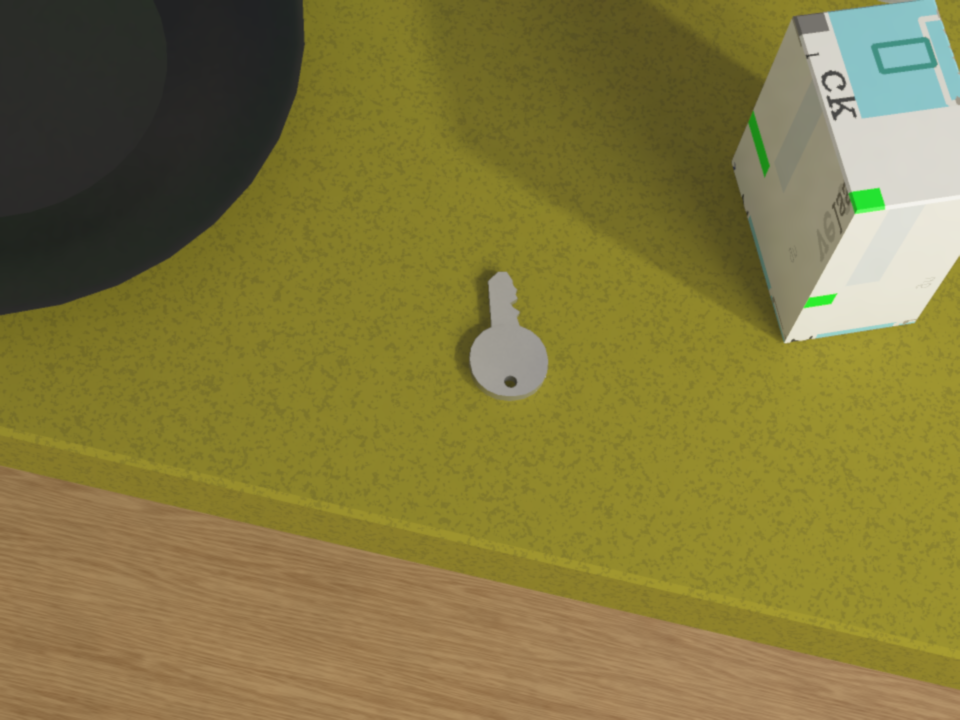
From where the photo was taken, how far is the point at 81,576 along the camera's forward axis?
1.604m

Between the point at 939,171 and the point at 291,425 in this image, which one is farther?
the point at 291,425

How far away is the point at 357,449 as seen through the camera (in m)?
0.647

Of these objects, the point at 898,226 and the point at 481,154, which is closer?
the point at 898,226

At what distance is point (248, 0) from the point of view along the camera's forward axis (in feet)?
2.252

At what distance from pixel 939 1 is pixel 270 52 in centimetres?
22.8

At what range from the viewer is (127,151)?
0.675m

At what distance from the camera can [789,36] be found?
0.628 m

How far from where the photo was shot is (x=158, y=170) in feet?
2.191

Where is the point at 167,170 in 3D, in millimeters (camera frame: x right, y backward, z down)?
(-95, -667, -58)

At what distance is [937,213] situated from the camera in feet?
1.999

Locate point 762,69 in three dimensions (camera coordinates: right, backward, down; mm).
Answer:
(92, -716, -95)

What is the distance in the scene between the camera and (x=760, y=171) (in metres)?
0.672

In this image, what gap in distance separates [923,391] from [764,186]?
0.262ft

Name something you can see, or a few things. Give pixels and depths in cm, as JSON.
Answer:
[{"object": "box", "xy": [855, 169], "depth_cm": 60.3}]

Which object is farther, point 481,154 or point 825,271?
point 481,154

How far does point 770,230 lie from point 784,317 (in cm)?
2.7

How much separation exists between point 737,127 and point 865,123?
0.100m
